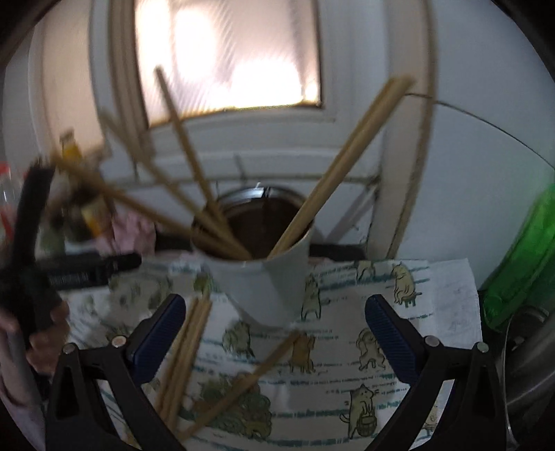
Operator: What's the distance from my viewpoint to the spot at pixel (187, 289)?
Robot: 23.8 cm.
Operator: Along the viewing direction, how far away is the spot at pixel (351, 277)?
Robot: 19.5 cm.
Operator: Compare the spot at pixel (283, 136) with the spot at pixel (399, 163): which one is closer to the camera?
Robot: The spot at pixel (399, 163).
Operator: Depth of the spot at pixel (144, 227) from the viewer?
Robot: 31.7 cm.
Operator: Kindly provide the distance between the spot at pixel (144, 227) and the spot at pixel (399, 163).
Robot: 37.6 cm.
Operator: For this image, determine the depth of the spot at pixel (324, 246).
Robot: 29.0 cm.
